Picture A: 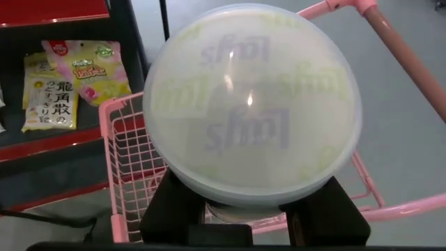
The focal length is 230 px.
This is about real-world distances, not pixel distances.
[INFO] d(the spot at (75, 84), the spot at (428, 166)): 1849 mm
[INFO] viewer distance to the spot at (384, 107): 1488 mm
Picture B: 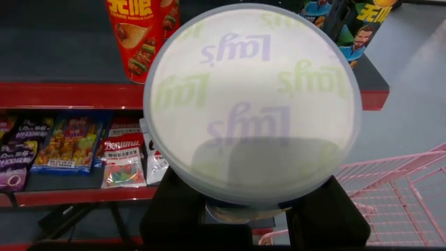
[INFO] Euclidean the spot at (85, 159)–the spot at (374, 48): 2663 mm
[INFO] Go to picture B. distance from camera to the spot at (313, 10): 483 mm
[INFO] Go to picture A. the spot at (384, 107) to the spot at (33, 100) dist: 1797 mm
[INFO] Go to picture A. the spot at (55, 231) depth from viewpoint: 969 mm
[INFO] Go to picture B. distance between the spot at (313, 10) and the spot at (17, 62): 553 mm
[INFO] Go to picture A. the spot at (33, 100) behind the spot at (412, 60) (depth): 230 mm
